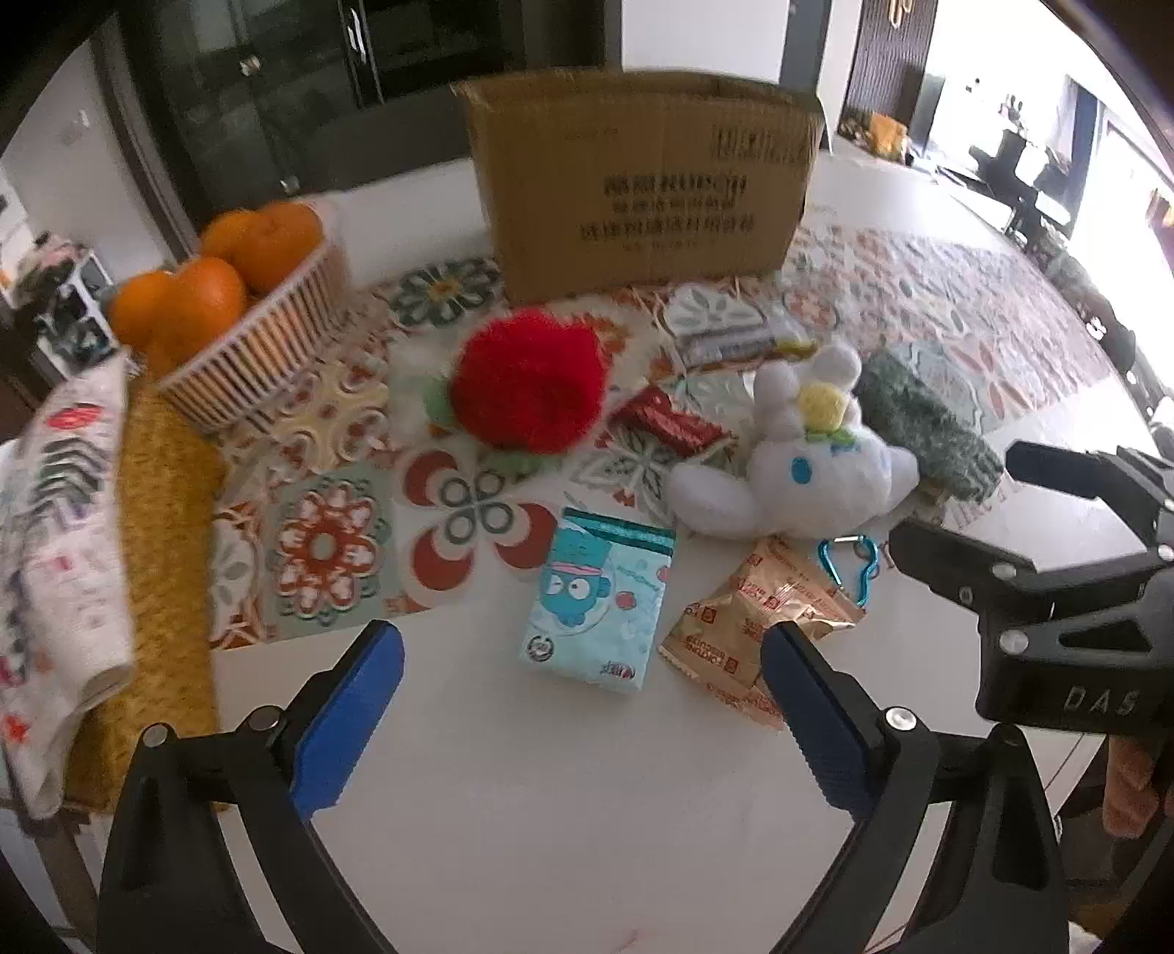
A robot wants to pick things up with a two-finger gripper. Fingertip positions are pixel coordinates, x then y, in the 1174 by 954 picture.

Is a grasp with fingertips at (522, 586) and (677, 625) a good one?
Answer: Yes

